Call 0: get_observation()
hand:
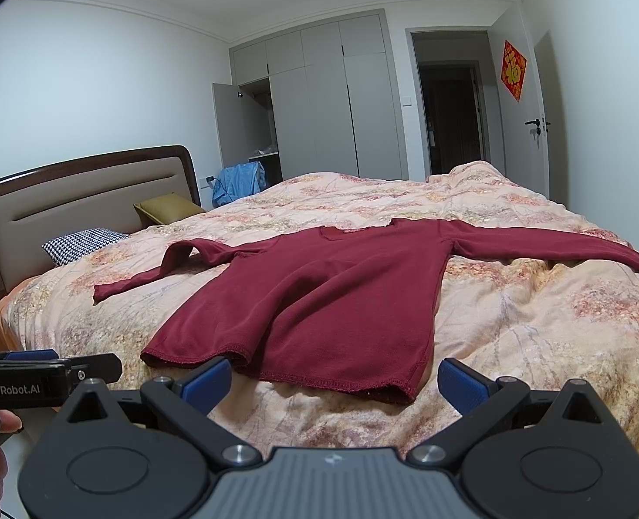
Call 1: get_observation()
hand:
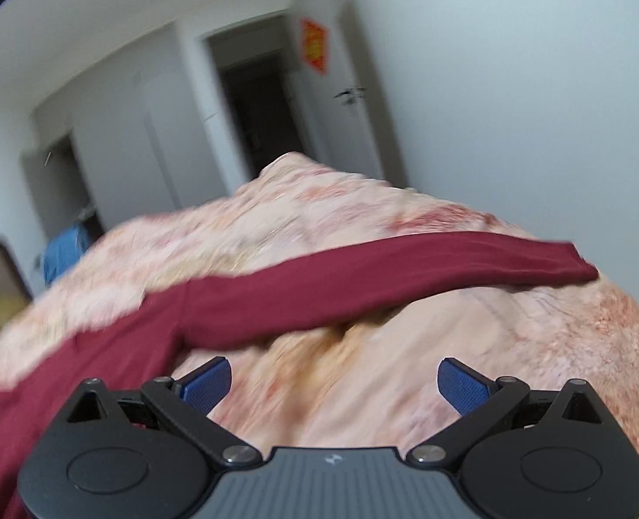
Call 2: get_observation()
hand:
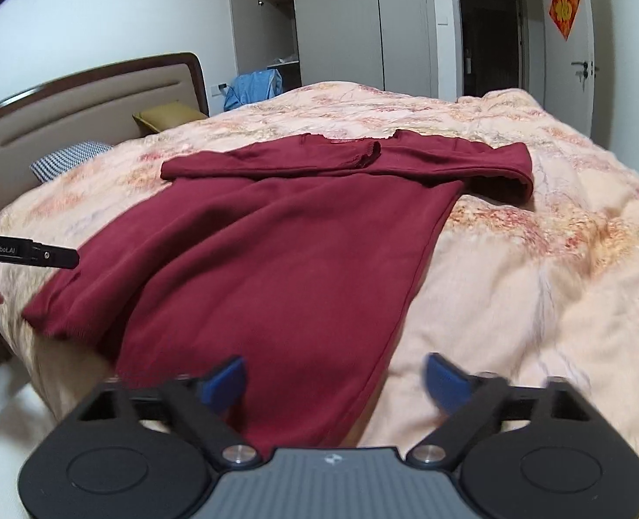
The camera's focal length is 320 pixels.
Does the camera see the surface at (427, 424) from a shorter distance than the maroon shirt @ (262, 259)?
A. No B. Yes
B
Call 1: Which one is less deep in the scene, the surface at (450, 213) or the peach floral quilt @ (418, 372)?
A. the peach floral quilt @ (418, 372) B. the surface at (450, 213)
A
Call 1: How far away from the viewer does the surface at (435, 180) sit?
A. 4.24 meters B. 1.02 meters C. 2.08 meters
C
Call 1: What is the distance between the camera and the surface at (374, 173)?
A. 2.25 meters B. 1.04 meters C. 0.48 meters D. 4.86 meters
A
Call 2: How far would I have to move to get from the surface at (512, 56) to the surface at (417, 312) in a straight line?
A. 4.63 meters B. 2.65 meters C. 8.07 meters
A
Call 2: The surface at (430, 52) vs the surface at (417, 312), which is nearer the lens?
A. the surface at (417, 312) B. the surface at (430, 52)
A
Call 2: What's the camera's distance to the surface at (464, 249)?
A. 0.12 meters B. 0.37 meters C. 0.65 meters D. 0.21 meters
D
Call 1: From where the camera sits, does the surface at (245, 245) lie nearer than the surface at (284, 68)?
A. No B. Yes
B
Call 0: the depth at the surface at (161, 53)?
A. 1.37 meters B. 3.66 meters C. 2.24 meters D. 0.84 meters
C
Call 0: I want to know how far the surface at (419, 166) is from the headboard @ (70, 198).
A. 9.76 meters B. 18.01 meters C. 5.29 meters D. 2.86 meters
D
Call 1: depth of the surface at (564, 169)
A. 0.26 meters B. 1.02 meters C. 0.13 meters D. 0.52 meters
B
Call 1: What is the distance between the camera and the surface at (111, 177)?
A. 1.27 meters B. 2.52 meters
B
